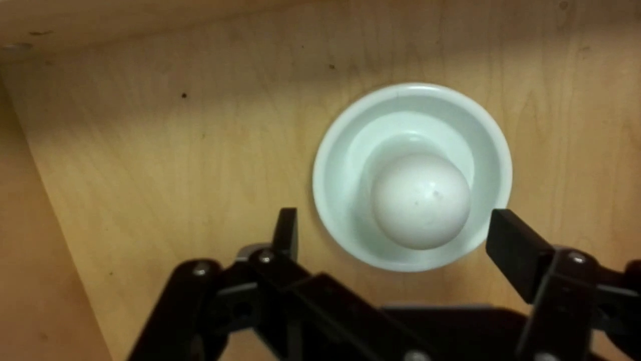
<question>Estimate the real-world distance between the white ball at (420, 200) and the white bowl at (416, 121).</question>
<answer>about 6.0 cm</answer>
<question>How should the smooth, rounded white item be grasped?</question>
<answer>Gently, in case it's fragile</answer>
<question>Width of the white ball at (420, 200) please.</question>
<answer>about 4.2 cm</answer>
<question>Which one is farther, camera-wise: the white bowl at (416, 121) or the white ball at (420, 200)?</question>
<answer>the white bowl</answer>
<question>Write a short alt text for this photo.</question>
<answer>Egg-like white object in a white bowl</answer>
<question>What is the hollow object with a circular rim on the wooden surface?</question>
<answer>A white bowl</answer>
